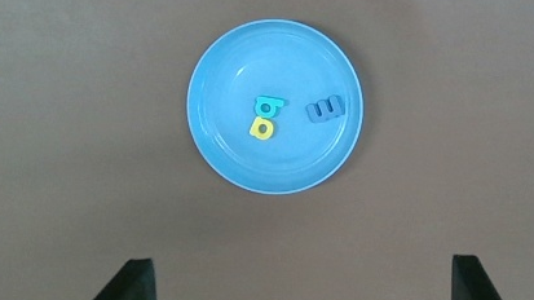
[INFO] required lateral move for the blue plate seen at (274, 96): left
[INFO] range to the blue plate: 57.8 centimeters
